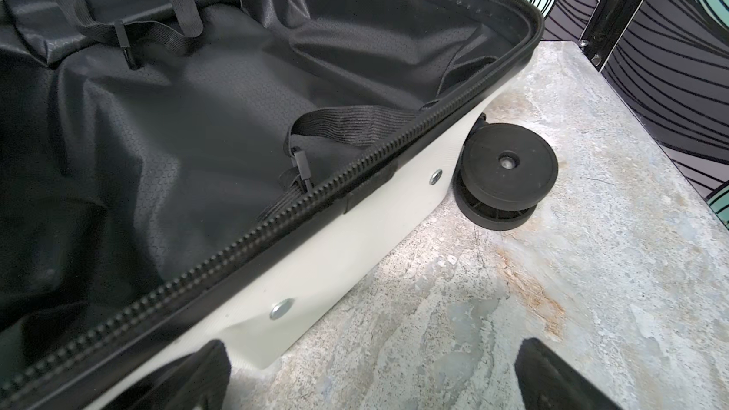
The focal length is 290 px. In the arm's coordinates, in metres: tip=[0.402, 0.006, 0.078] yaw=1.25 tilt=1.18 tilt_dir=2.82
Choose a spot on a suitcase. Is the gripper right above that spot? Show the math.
Suitcase: at (215, 101)
Going straight down, the gripper lands at: (364, 396)
Error right in the picture ≈ -0.135 m
Error up in the picture ≈ 0.201 m
Picture right, in the arm's axes = (cos(yaw), sin(yaw)) = (cos(1.25), sin(1.25)) = (0.315, 0.949)
Picture up, in the arm's axes = (-sin(yaw), cos(yaw)) = (-0.949, 0.315)
Move = error right × picture right + error up × picture up = -0.135 × (0.315, 0.949) + 0.201 × (-0.949, 0.315) = (-0.233, -0.065) m
Goal = tip + move = (0.402, 0.006) + (-0.233, -0.065) = (0.169, -0.059) m
Distance to move = √((-0.233)² + (-0.065)²) = 0.242 m
Lined up (within 0.02 m)? 0.242 ≥ 0.02, so no
